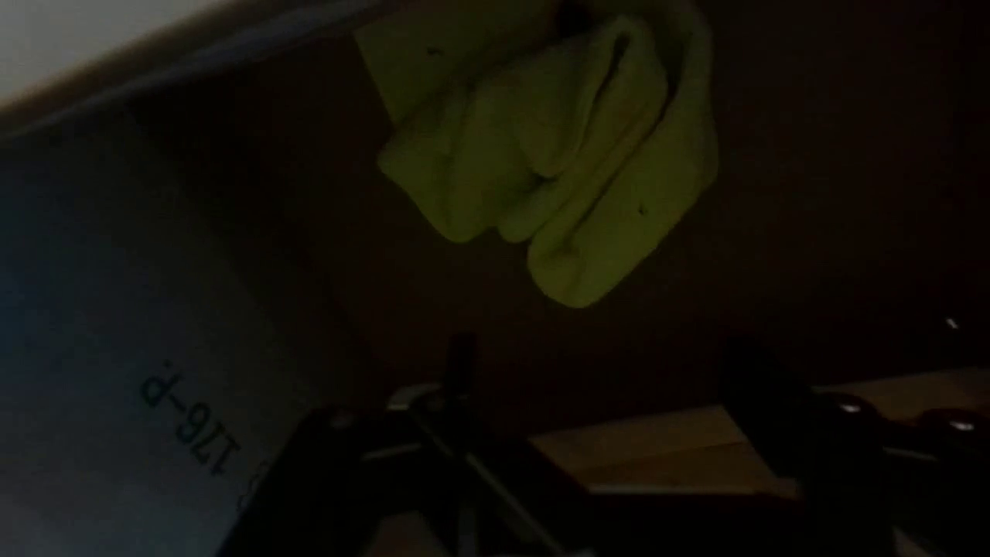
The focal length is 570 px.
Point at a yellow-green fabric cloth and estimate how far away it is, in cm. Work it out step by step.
Location: (558, 152)
Edge pixels: (512, 61), (668, 231)
Apparent size = √((668 - 512)² + (231 - 61)²) = 231 px
True size ≈ 14.3 cm
Depth = focal length × true size / apparent size = 570 × 14.3 / 231 = 35.3 cm
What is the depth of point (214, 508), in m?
0.313
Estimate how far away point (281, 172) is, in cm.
40.4
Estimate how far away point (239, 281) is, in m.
0.362
